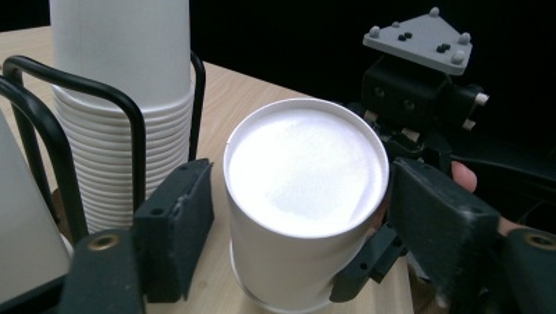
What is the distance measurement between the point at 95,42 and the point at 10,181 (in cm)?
7.0

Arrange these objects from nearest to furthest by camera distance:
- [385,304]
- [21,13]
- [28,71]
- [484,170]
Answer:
[28,71] → [385,304] → [484,170] → [21,13]

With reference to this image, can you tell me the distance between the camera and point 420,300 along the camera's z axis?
28.6 cm

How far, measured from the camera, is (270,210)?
0.305 ft

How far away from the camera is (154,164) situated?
0.175 m

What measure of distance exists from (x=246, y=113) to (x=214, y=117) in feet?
0.159

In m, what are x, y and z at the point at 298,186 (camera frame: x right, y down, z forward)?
(0.006, 0.010, 0.097)

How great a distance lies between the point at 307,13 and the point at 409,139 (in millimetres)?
626

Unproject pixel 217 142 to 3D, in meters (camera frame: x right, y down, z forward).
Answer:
(-0.069, -0.016, 0.342)

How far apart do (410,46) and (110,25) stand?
143 mm

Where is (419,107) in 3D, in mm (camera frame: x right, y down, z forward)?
(77, -27, 165)

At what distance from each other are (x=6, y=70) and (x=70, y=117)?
0.030 meters

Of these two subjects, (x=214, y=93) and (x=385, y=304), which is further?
(x=214, y=93)

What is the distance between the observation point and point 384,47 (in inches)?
6.33

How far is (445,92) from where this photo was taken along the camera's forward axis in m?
0.164

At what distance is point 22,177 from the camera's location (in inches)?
3.85

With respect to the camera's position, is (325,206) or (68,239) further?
(68,239)

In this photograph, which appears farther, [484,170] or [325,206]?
[484,170]

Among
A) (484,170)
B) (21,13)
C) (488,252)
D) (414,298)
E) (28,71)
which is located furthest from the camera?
(21,13)

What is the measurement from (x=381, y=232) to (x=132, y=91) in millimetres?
136

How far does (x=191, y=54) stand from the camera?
0.189 meters

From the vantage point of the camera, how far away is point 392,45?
15.8 centimetres

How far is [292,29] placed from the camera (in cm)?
74.2
